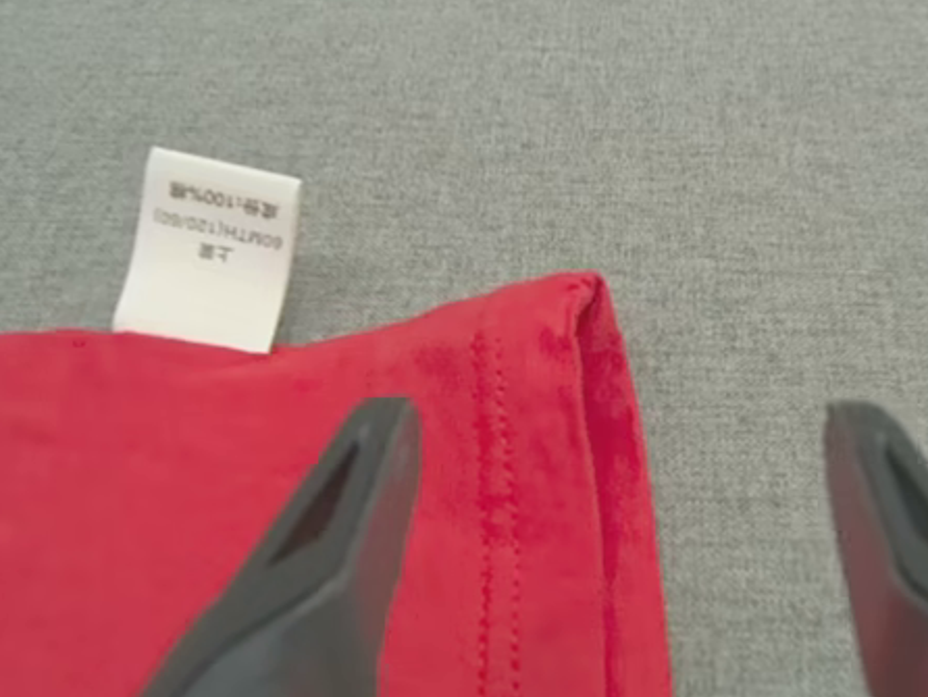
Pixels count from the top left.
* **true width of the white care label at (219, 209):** 26 millimetres
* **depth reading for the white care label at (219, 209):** 172 millimetres
